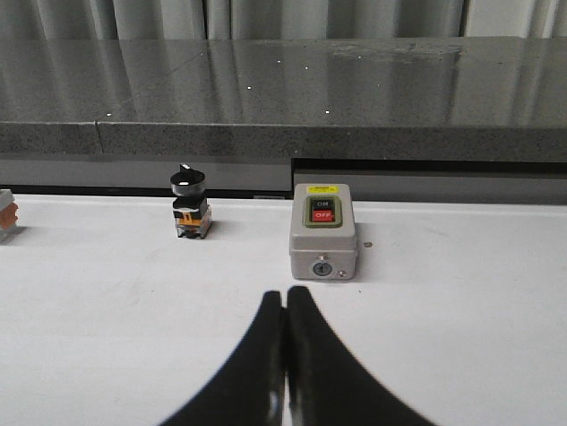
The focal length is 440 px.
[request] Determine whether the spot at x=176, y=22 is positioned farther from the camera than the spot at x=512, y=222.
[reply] yes
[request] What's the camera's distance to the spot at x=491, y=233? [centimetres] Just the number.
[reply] 46.2
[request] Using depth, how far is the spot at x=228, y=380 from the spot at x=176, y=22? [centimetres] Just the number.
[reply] 108.6
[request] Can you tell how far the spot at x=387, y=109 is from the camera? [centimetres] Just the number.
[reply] 52.2
